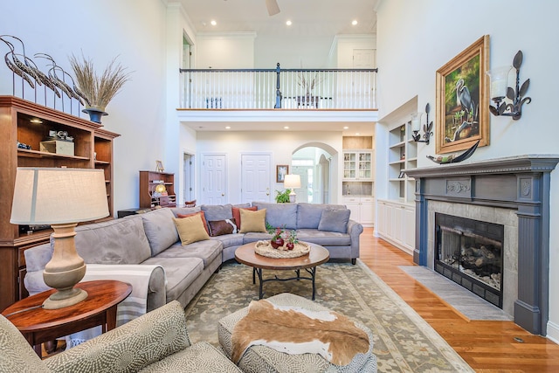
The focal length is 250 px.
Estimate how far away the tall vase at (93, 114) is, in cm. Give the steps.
Endpoints: (83, 109), (101, 123)
True size ≈ 28.2 cm
Size in the image = √((101 − 83)² + (123 − 109)²) = 23 px
Distance from the camera = focal length × true size ÷ size in the image = 250 × 28.2 ÷ 23 = 306.5 cm
